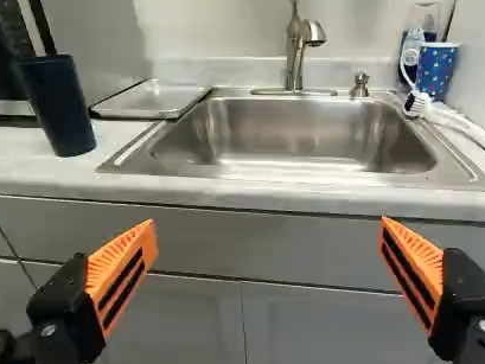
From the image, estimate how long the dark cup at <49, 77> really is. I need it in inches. That's around 6.7 inches.
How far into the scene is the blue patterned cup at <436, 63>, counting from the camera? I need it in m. The depth is 0.708 meters.
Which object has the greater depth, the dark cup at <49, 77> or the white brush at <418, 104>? The white brush is further away.
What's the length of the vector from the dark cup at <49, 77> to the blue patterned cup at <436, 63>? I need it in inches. It's about 32.5 inches.
